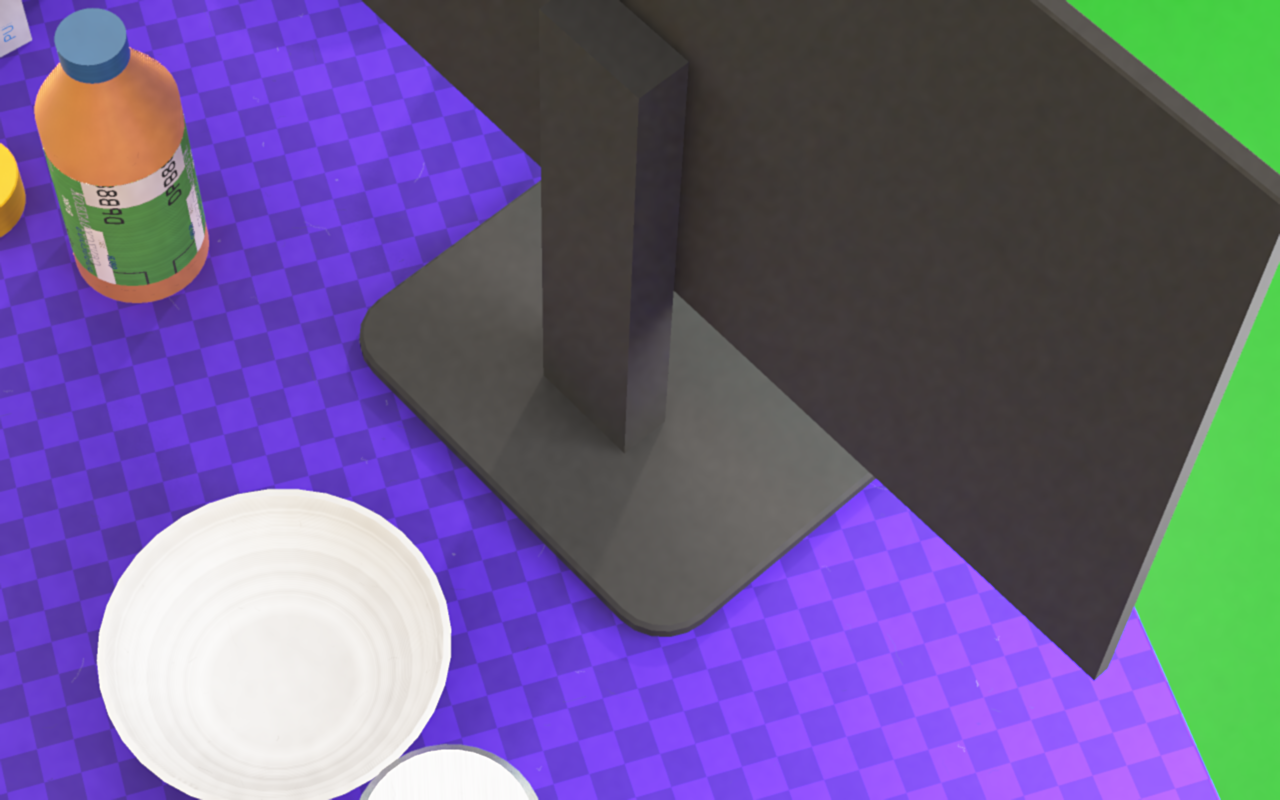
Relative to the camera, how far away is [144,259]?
48.96 inches

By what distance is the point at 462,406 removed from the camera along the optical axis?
1.24 metres

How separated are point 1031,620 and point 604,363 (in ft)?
0.74

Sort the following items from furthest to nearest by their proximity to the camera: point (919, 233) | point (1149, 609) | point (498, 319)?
point (1149, 609)
point (498, 319)
point (919, 233)

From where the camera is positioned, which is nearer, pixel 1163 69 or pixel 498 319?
pixel 498 319

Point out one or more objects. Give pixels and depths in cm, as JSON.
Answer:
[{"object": "bottle", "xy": [121, 162], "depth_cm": 117.7}, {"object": "monitor", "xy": [860, 263], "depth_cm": 99.9}]

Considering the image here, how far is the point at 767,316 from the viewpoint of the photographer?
3.573 ft

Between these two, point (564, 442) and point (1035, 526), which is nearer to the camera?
point (1035, 526)

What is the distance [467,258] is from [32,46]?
0.25 metres

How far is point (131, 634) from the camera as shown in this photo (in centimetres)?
116.1

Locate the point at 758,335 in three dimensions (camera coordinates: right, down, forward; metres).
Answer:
(0.048, -0.026, 1.107)

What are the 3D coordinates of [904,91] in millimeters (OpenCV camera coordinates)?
(87, -102, 900)

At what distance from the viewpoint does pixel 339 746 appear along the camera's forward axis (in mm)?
1161

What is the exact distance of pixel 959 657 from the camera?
119.4 centimetres

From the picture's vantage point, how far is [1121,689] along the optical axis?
46.79 inches

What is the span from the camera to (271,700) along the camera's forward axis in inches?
46.13

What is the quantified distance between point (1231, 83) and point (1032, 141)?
164.5 centimetres

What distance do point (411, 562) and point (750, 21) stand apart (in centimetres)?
32.7
